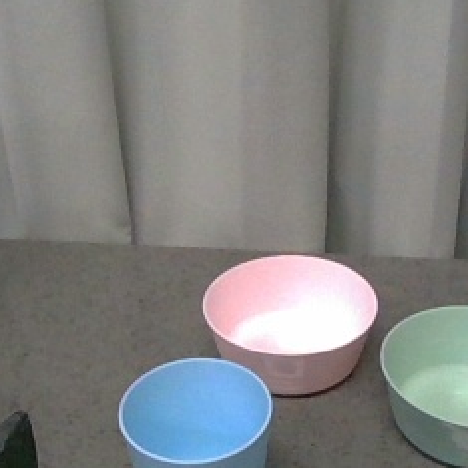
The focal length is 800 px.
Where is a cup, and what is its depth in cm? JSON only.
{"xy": [196, 415], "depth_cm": 44.7}
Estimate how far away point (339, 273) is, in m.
0.592
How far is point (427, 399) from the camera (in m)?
0.526
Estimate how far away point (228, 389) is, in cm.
43.9
